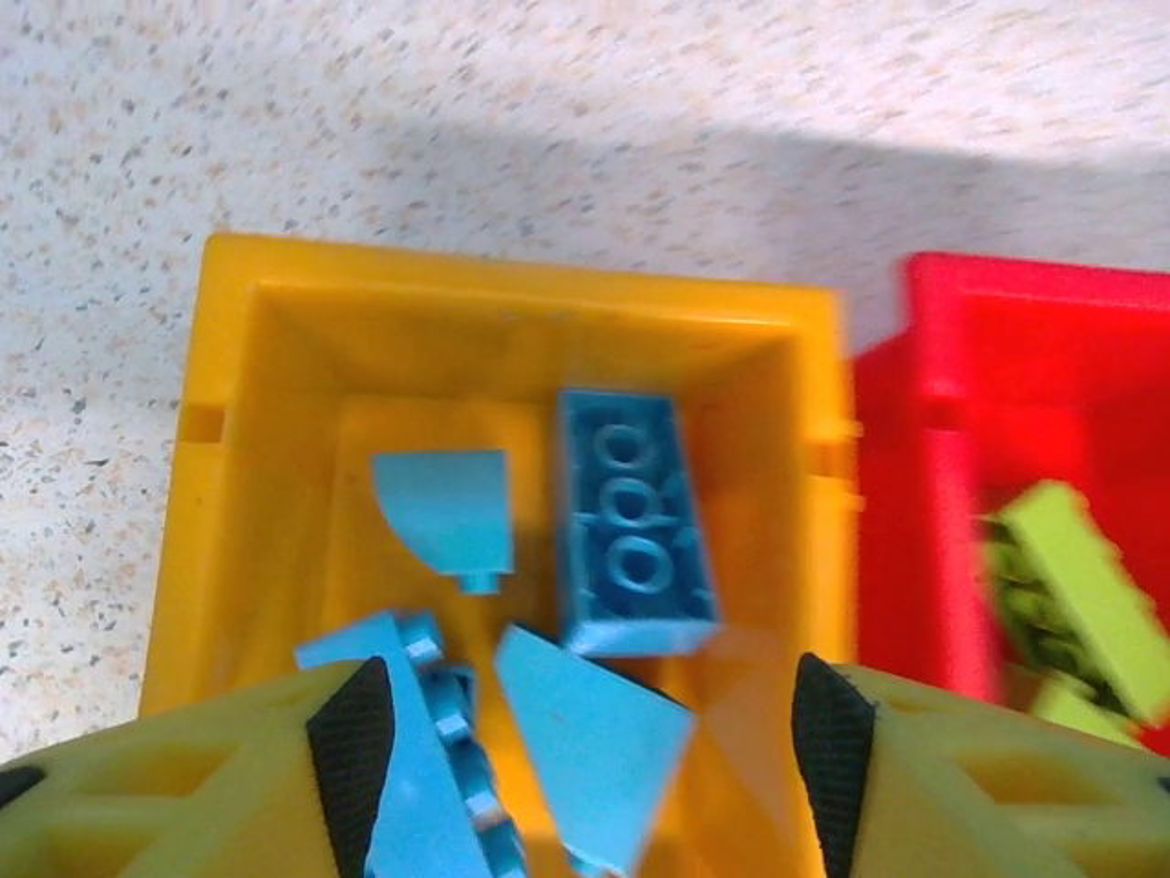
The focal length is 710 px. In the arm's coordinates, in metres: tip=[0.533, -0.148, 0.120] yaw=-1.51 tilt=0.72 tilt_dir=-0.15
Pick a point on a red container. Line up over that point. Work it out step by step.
Red container: pixel (914, 476)
Going straight down, the gripper lands at: (539, 657)
Offset right in the picture ≈ 0.070 m
Offset up in the picture ≈ 0.038 m
Picture right, in the arm's axes = (cos(yaw), sin(yaw)) = (cos(-1.51), sin(-1.51)) = (0.061, -0.998)
Picture up, in the arm's axes = (-sin(yaw), cos(yaw)) = (0.998, 0.061)
Move = offset right × picture right + offset up × picture up = 0.070 × (0.061, -0.998) + 0.038 × (0.998, 0.061) = (0.042, -0.068) m
Goal = tip + move = (0.533, -0.148) + (0.042, -0.068) = (0.575, -0.216) m
Distance to move = √(0.042² + (-0.068)²) = 0.080 m
Already lined up (within 0.02 m)? 0.080 ≥ 0.02, so no
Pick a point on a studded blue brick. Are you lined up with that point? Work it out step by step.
Studded blue brick: pixel (631, 522)
Going straight down, the gripper lands at: (539, 657)
Offset right in the picture ≈ 0.020 m
Offset up in the picture ≈ 0.031 m
Picture right, in the arm's axes = (cos(yaw), sin(yaw)) = (cos(-1.51), sin(-1.51)) = (0.061, -0.998)
Picture up, in the arm's axes = (-sin(yaw), cos(yaw)) = (0.998, 0.061)
Move = offset right × picture right + offset up × picture up = 0.020 × (0.061, -0.998) + 0.031 × (0.998, 0.061) = (0.032, -0.018) m
Goal = tip + move = (0.533, -0.148) + (0.032, -0.018) = (0.565, -0.166) m
Distance to move = √(0.032² + (-0.018)²) = 0.037 m
Lined up (within 0.02 m)? 0.037 ≥ 0.02, so no
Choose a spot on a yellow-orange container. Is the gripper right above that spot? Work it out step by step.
Yellow-orange container: pixel (256, 458)
Going straight down, the gripper lands at: (539, 657)
Offset right in the picture ≈ -0.057 m
Offset up in the picture ≈ 0.038 m
Picture right, in the arm's axes = (cos(yaw), sin(yaw)) = (cos(-1.51), sin(-1.51)) = (0.061, -0.998)
Picture up, in the arm's axes = (-sin(yaw), cos(yaw)) = (0.998, 0.061)
Move = offset right × picture right + offset up × picture up = -0.057 × (0.061, -0.998) + 0.038 × (0.998, 0.061) = (0.034, 0.059) m
Goal = tip + move = (0.533, -0.148) + (0.034, 0.059) = (0.567, -0.089) m
Distance to move = √(0.034² + 0.059²) = 0.068 m
Lined up (within 0.02 m)? 0.068 ≥ 0.02, so no
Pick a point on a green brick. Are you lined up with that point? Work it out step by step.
Green brick: pixel (1079, 595)
Going straight down, the gripper lands at: (539, 657)
Offset right in the picture ≈ 0.141 m
Offset up in the picture ≈ 0.014 m
Picture right, in the arm's axes = (cos(yaw), sin(yaw)) = (cos(-1.51), sin(-1.51)) = (0.061, -0.998)
Picture up, in the arm's axes = (-sin(yaw), cos(yaw)) = (0.998, 0.061)
Move = offset right × picture right + offset up × picture up = 0.141 × (0.061, -0.998) + 0.014 × (0.998, 0.061) = (0.023, -0.140) m
Goal = tip + move = (0.533, -0.148) + (0.023, -0.140) = (0.556, -0.288) m
Distance to move = √(0.023² + (-0.140)²) = 0.142 m
Lined up (within 0.02 m)? 0.142 ≥ 0.02, so no
